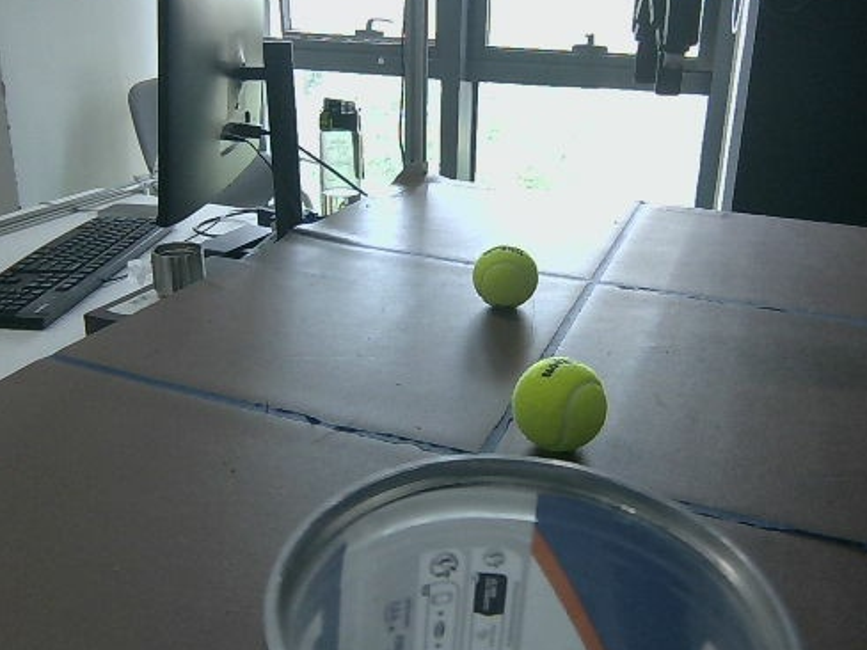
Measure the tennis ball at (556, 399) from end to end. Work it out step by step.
Actual size ≈ 6.5 cm
Edges: (526, 370), (593, 436)
Size in the image = sqrt((593 - 526)^2 + (436 - 370)^2) = 94 px
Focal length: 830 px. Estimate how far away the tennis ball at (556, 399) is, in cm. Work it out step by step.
Distance from the camera = focal length * actual size / size in the image = 830 * 6.5 / 94 = 57.4 cm
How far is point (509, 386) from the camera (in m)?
0.69
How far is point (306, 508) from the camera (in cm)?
52.1
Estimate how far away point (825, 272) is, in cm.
99.6
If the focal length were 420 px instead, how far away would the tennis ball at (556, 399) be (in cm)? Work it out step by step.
Distance from the camera = focal length * actual size / size in the image = 420 * 6.5 / 94 = 29.0 cm
